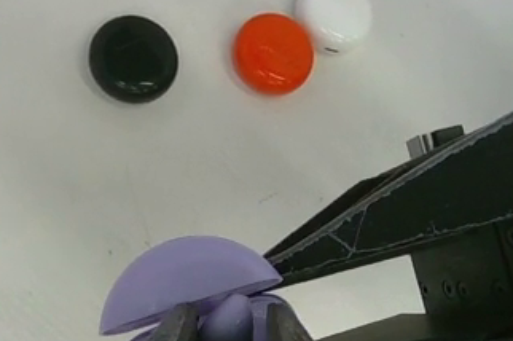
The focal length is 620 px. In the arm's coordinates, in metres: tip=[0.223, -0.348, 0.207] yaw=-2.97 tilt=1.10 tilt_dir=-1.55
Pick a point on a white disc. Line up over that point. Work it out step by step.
White disc: pixel (332, 5)
Going straight down, the gripper lands at: (230, 316)
Gap right in the picture ≈ 0.110 m
Gap up in the picture ≈ 0.199 m
Picture right, in the arm's axes = (cos(yaw), sin(yaw)) = (cos(-2.97), sin(-2.97)) = (-0.985, -0.171)
Picture up, in the arm's axes = (-sin(yaw), cos(yaw)) = (0.171, -0.985)
Move = gap right * picture right + gap up * picture up = 0.110 * (-0.985, -0.171) + 0.199 * (0.171, -0.985) = (-0.074, -0.215) m
Target = tip + move = (0.223, -0.348) + (-0.074, -0.215) = (0.149, -0.563) m
Length of the move = sqrt((-0.074)^2 + (-0.215)^2) = 0.227 m
Already lined up (within 0.02 m)? 0.227 >= 0.02, so no
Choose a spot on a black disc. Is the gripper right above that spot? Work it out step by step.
Black disc: pixel (133, 54)
Going straight down, the gripper lands at: (230, 316)
Gap right in the picture ≈ -0.007 m
Gap up in the picture ≈ 0.152 m
Picture right, in the arm's axes = (cos(yaw), sin(yaw)) = (cos(-2.97), sin(-2.97)) = (-0.985, -0.171)
Picture up, in the arm's axes = (-sin(yaw), cos(yaw)) = (0.171, -0.985)
Move = gap right * picture right + gap up * picture up = -0.007 * (-0.985, -0.171) + 0.152 * (0.171, -0.985) = (0.033, -0.149) m
Target = tip + move = (0.223, -0.348) + (0.033, -0.149) = (0.256, -0.497) m
Length of the move = sqrt(0.033^2 + (-0.149)^2) = 0.153 m
Lined up (within 0.02 m)? 0.153 >= 0.02, so no
